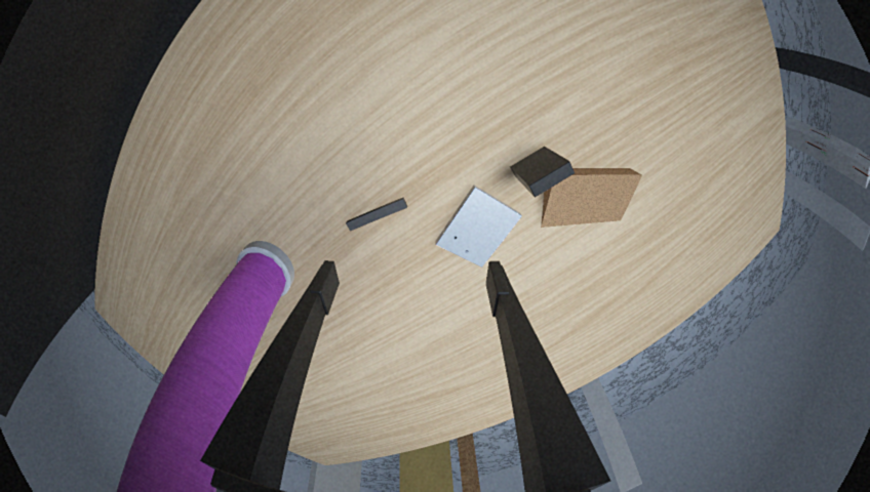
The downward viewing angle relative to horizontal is 59°.
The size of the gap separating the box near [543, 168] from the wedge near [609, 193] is 0.5 in.
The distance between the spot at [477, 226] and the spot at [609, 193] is 7.1 in.
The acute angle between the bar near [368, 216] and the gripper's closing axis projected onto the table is 22°.
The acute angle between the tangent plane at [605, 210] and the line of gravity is 71°.
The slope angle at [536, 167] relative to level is 90°.
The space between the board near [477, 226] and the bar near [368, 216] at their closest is 2.1 in.
